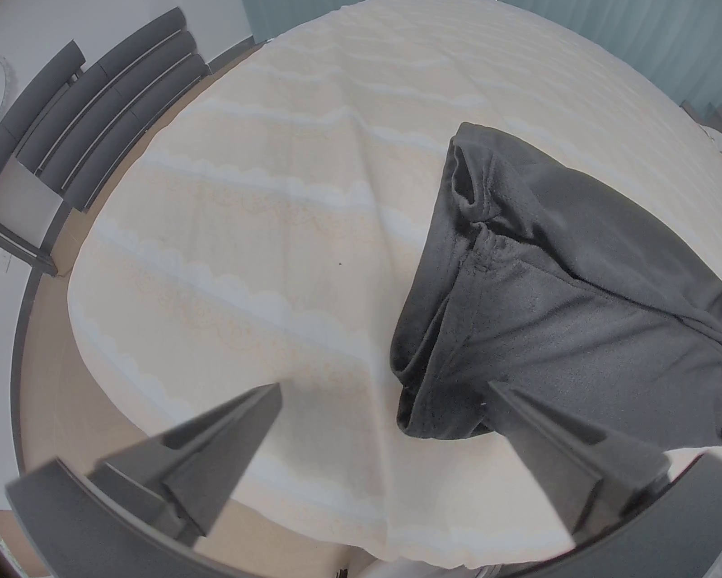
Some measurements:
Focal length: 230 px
**What's the camera depth reading for the surface at [316, 418], in inches?**
4.0 inches

**i need the depth for the surface at [303, 449]
Answer in inches.**
3.8 inches

**Check whether the distance from the camera to the surface at [244, 334] is below 3 inches. Answer yes or no.**
no

**Along the viewing direction, how far away is the surface at [312, 170], in inches?**
5.7 inches

**What is the depth value of the surface at [540, 294], in inches?**
3.9 inches

**depth of the surface at [366, 446]
Answer in inches.**
3.8 inches

**Can you tell how far the surface at [188, 340] is from the camera, in inches?**
4.5 inches

**I'm wondering how far the surface at [244, 334] is from the surface at [540, 294]. Answer in inches.**
6.0 inches

